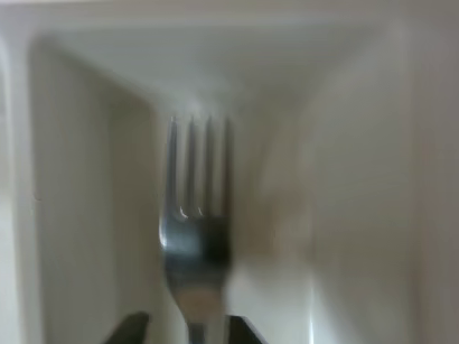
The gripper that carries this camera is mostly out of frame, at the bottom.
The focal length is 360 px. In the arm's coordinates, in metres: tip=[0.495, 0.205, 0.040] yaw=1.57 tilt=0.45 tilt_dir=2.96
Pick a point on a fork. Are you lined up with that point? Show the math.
Fork: pixel (193, 224)
Going straight down, the gripper lands at: (172, 296)
Gap right in the image ~ 0.007 m
Gap up in the image ~ 0.026 m
Image right, in the arm's axes = (cos(yaw), sin(yaw)) = (cos(1.57), sin(1.57)) = (0.001, 1.000)
Image up, in the arm's axes = (-sin(yaw), cos(yaw)) = (-1.000, 0.001)
Move = gap right * image right + gap up * image up = 0.007 * (0.001, 1.000) + 0.026 * (-1.000, 0.001) = (-0.026, 0.007) m
Target = tip + move = (0.495, 0.205) + (-0.026, 0.007) = (0.469, 0.212) m
Distance to move = sqrt((-0.026)**2 + 0.007**2) = 0.027 m
Lined up (within 0.02 m)? 0.027 >= 0.02, so no
